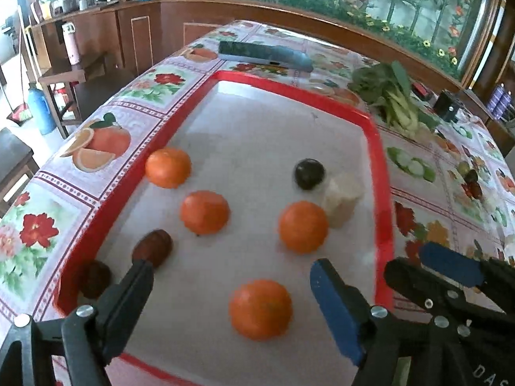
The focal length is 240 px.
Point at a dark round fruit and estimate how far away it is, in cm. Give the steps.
Location: (310, 171)
Opposite edges: (300, 161), (317, 185)
Span in pixels = √((317 − 300)² + (185 − 161)²) = 29 px
Physical span ≈ 2.5 cm
Distance from the camera = focal length × physical span ÷ span in pixels = 240 × 2.5 ÷ 29 = 20.7 cm
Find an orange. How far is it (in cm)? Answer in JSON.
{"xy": [259, 307], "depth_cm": 11.7}
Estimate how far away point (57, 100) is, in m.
1.233
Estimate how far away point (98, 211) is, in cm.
14.6
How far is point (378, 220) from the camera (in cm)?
17.9
